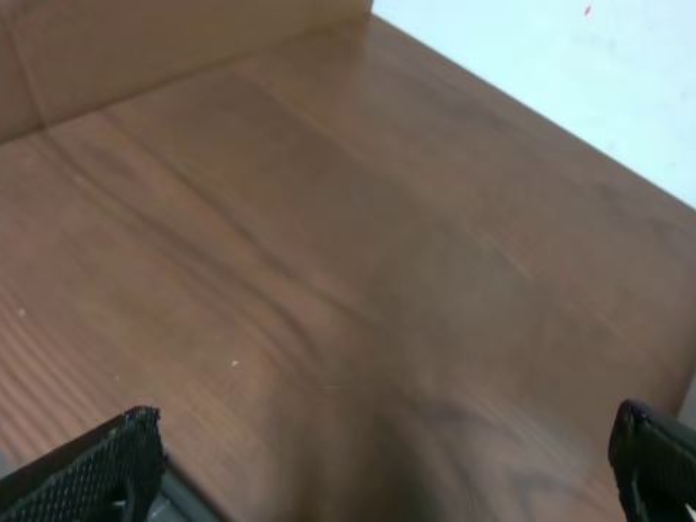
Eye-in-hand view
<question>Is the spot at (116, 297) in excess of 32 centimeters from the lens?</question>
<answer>yes</answer>
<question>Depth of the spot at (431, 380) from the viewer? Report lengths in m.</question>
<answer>~0.43 meters</answer>
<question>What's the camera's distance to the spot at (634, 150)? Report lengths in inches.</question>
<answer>~28 inches</answer>
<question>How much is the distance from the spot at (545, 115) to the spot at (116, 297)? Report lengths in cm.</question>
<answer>~69 centimeters</answer>
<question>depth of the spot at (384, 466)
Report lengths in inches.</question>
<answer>~15 inches</answer>
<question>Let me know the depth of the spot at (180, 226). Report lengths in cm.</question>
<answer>~48 centimeters</answer>
